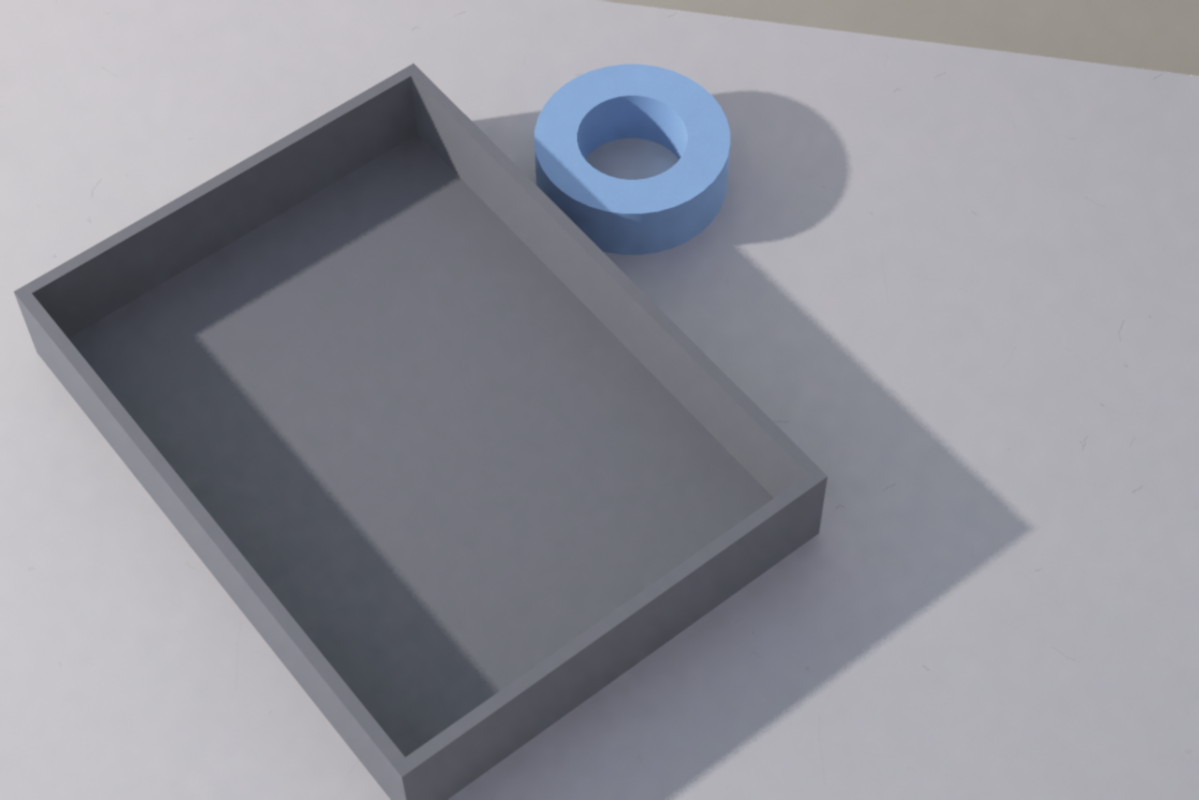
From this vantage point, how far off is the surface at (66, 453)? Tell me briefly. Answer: Depth: 59.6cm.
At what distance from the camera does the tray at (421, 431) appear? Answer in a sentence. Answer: That's 59.5cm.
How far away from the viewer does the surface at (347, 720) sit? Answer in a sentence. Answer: The surface at (347, 720) sits about 52.9cm away.
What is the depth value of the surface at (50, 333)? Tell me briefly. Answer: Approximately 58.3cm.
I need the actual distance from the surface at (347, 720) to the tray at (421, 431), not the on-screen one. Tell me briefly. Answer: Looks like 9.6cm.
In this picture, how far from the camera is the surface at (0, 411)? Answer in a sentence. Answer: That's 60.3cm.
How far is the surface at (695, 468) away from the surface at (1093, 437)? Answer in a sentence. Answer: My estimate is 11.0cm.
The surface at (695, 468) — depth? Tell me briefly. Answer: 58.8cm from the camera.
